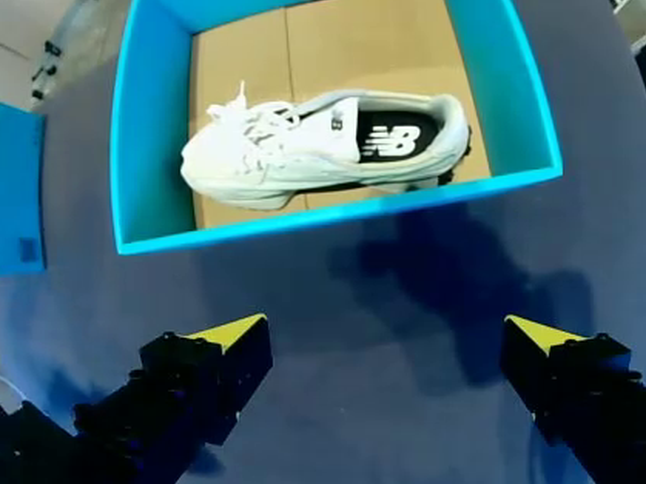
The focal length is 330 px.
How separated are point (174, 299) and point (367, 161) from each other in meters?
0.30

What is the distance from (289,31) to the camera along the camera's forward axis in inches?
13.71

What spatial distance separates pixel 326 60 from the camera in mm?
343

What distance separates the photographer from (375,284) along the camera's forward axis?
353mm

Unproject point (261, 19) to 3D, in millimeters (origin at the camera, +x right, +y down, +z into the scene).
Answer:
(-97, -287, 353)

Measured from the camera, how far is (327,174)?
26.1 centimetres

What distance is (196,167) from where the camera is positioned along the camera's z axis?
310mm

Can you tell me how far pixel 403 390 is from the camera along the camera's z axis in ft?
1.17

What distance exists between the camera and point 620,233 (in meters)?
0.29

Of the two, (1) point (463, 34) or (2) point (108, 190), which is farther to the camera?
(2) point (108, 190)

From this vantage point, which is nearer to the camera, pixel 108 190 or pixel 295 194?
pixel 295 194

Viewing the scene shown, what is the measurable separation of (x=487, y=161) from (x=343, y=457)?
423mm

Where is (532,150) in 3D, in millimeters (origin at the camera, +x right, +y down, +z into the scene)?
(168, -72, 215)

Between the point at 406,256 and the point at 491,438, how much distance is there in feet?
0.94

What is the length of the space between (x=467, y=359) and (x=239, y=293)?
0.920 ft

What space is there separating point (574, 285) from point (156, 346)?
1.384ft

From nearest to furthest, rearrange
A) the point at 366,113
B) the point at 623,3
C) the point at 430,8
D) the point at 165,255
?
1. the point at 366,113
2. the point at 430,8
3. the point at 165,255
4. the point at 623,3

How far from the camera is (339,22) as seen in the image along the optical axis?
0.34 m

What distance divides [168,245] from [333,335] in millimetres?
209

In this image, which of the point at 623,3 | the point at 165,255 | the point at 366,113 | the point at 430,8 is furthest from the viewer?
the point at 623,3

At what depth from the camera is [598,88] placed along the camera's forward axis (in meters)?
0.28

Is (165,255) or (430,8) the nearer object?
(430,8)

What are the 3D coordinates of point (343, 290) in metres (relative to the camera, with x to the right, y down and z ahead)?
(0.021, 0.054, 0.359)
